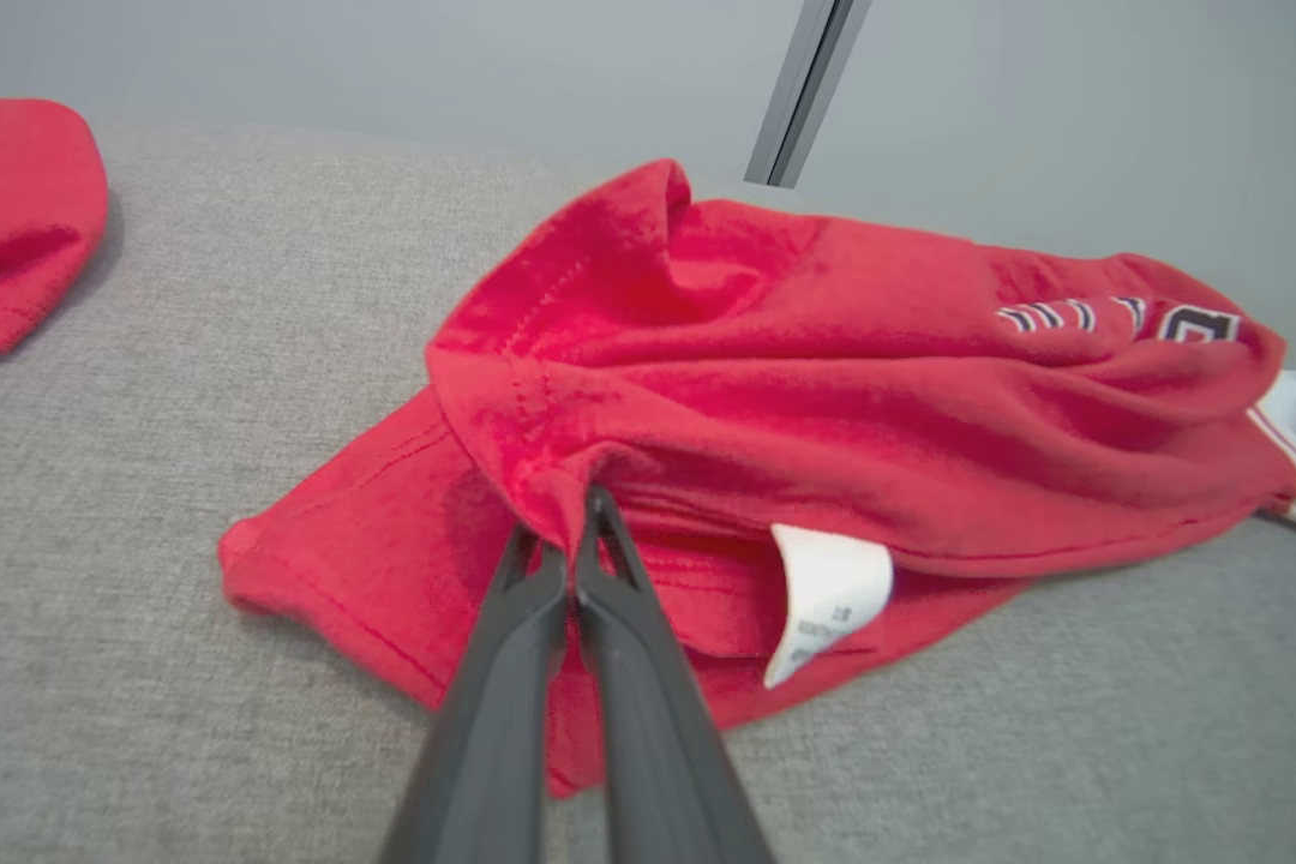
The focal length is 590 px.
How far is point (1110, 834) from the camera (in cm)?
11.8
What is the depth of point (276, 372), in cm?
16.6
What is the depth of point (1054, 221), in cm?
70.1
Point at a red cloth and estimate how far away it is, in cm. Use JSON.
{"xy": [767, 367], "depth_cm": 13.1}
